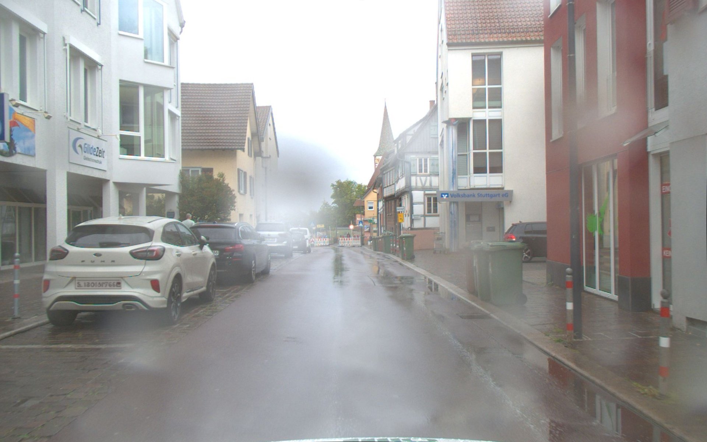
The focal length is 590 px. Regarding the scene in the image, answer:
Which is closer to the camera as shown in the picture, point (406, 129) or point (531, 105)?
point (531, 105)

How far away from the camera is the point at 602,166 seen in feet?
40.1

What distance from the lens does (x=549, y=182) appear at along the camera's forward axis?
548 inches

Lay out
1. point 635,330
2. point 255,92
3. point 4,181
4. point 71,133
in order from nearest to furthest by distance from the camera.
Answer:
point 635,330, point 71,133, point 4,181, point 255,92

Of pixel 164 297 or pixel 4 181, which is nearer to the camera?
pixel 164 297

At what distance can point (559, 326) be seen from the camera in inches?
320

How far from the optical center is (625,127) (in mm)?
9654

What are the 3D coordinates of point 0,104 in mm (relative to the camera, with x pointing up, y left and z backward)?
(2348, 7826, -12987)

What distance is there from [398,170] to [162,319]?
1607 inches

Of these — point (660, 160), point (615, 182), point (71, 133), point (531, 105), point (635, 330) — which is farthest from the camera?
point (531, 105)

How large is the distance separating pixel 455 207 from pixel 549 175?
13.5 meters

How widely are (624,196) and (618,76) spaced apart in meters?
1.96

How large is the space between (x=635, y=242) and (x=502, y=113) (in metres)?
18.9

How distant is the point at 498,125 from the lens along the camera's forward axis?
91.2 feet

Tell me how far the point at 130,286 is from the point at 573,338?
5.77 m

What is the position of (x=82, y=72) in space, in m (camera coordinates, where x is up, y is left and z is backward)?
(4.39, 8.76, -18.82)

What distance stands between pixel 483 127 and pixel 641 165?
736 inches

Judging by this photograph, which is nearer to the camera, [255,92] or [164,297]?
[164,297]

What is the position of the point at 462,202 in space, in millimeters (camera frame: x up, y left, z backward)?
(746, -5169, -29885)

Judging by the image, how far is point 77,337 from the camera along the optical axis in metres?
8.38

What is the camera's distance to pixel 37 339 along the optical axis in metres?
7.79

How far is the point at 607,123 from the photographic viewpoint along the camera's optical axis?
10.4 metres

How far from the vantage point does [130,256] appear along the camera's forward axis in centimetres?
807
